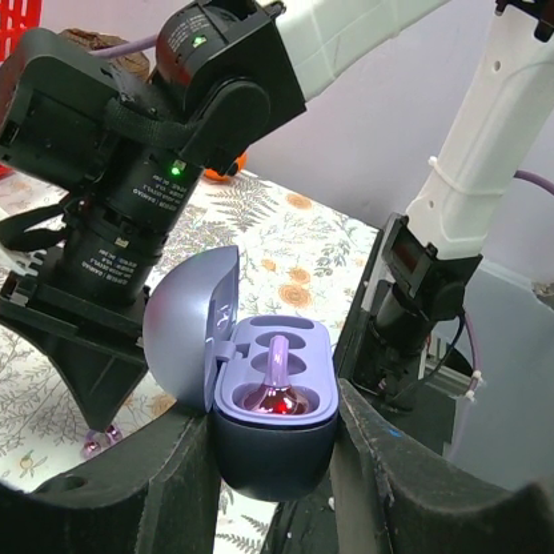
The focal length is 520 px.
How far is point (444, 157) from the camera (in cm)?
43.1
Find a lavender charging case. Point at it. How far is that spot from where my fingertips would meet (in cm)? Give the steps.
Where the fingertips would meet: at (276, 387), depth ≈ 14.9 cm
Lavender charging case: at (207, 358), depth ≈ 10.2 cm
Forward = object depth - fingertip depth = 10.2 - 14.9 = -4.7 cm
Right of the fingertips ≈ -1.3 cm
Down from the fingertips ≈ -1.1 cm
Total distance = √(forward² + right² + down²) = √((-4.7)² + (-1.3)² + (-1.1)²) = 5.0 cm
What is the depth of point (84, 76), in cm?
25.2
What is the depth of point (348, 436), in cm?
10.2
